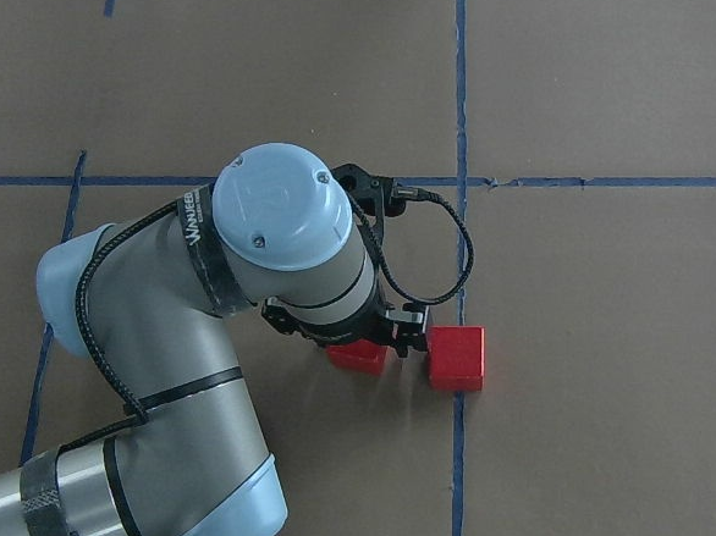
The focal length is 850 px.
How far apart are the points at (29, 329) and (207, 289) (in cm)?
40.8
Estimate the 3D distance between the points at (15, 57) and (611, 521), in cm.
80.4
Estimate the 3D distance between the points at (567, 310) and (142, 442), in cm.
44.6
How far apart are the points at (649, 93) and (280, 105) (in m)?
0.40
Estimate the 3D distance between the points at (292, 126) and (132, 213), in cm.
18.9
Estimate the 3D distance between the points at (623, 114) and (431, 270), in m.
0.28
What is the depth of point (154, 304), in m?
0.52
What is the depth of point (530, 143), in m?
0.91
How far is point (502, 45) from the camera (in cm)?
95.9
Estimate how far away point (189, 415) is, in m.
0.52
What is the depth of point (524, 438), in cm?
80.2
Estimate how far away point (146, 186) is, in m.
0.89
